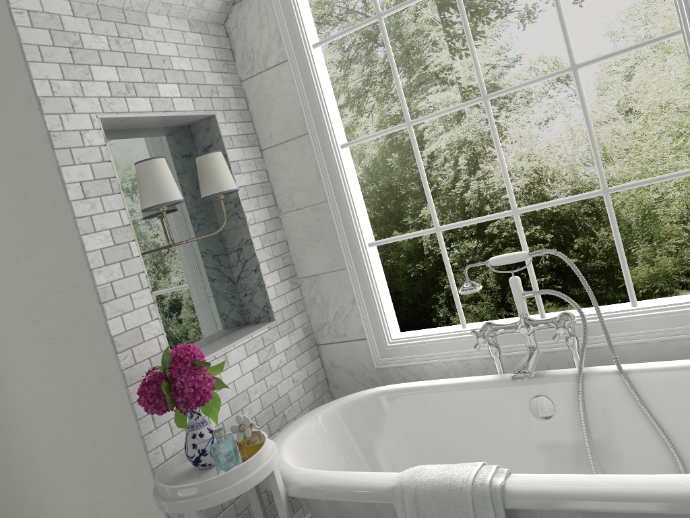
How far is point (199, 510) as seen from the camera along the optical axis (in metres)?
1.95

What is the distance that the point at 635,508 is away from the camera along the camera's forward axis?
4.93 feet

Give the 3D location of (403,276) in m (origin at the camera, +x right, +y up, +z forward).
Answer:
(0.86, -0.63, 8.74)

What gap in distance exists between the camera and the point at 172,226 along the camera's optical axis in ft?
9.42

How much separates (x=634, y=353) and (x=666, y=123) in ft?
16.9

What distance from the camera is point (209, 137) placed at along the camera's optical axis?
3051 millimetres

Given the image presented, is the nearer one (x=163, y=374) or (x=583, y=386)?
(x=163, y=374)

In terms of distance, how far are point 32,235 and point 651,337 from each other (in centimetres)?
254

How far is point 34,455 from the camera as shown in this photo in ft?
8.88

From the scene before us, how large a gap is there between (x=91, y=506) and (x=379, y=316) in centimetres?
155

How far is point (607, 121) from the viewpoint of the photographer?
701 centimetres

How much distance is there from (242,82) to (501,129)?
16.8ft

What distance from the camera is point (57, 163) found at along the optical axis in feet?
7.31

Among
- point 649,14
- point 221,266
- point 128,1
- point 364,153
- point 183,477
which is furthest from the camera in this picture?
point 364,153

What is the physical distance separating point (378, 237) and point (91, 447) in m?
6.59

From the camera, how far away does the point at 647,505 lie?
4.89 feet

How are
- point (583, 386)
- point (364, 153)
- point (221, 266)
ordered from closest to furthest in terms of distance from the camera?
point (583, 386)
point (221, 266)
point (364, 153)

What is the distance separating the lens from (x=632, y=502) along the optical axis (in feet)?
4.95

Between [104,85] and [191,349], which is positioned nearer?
[191,349]

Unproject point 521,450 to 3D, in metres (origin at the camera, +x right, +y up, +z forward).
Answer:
(0.73, -0.90, 2.47)

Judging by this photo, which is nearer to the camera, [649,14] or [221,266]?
[221,266]

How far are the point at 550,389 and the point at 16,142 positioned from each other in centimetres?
233

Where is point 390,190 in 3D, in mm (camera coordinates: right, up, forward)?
(653, 622, 8578)
